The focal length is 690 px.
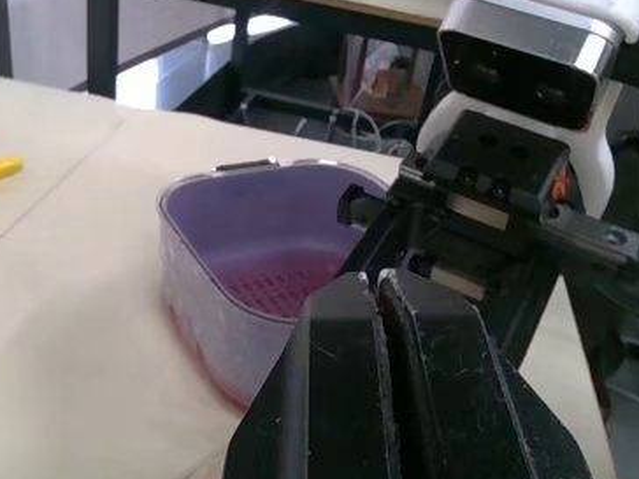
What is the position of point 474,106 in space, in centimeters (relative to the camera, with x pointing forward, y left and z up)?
(20.0, -4.5, 3.9)

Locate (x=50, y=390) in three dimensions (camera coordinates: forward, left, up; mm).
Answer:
(346, 137, -77)

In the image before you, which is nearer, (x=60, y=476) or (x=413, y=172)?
(x=413, y=172)

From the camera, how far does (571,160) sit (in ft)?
0.65

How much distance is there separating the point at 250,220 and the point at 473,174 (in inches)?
10.94

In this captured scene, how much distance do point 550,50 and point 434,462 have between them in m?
0.13

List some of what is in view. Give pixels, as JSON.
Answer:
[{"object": "purple colander", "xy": [255, 234]}]

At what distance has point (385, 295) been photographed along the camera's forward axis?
0.08 m

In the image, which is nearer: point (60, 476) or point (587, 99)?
point (587, 99)

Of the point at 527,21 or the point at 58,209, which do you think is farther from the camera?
the point at 58,209

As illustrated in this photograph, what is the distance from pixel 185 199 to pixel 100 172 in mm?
176

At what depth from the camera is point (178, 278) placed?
0.36 meters

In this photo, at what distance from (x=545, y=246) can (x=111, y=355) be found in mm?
262

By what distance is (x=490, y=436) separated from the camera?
0.205ft

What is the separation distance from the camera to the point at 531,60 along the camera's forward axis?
0.17 m

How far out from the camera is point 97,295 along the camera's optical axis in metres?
0.41

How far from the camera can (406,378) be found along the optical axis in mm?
69

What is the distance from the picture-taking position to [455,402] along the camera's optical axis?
0.212ft
